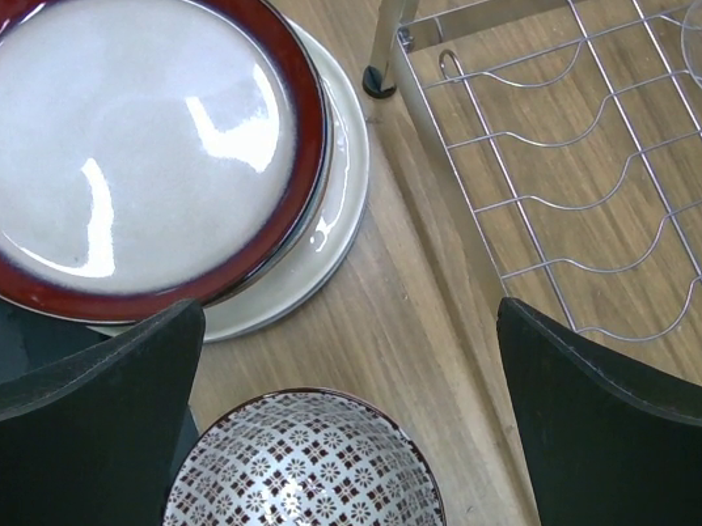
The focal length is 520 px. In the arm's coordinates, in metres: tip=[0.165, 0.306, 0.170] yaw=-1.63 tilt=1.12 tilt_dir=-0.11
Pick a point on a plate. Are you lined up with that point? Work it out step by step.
Plate: pixel (180, 181)
Spot straight below the gripper: (334, 341)
Error right in the image ~ -0.081 m
Error up in the image ~ 0.080 m
Image right, in the arm's axes = (cos(yaw), sin(yaw)) = (cos(-1.63), sin(-1.63)) = (-0.059, -0.998)
Image up, in the arm's axes = (-sin(yaw), cos(yaw)) = (0.998, -0.059)
Move = error right * image right + error up * image up = -0.081 * (-0.059, -0.998) + 0.080 * (0.998, -0.059) = (0.085, 0.076) m
New position = tip + move = (0.165, 0.306) + (0.085, 0.076) = (0.250, 0.382) m
Distance to move = sqrt(0.085**2 + 0.076**2) = 0.114 m
Lined up (within 0.02 m)? 0.114 >= 0.02, so no
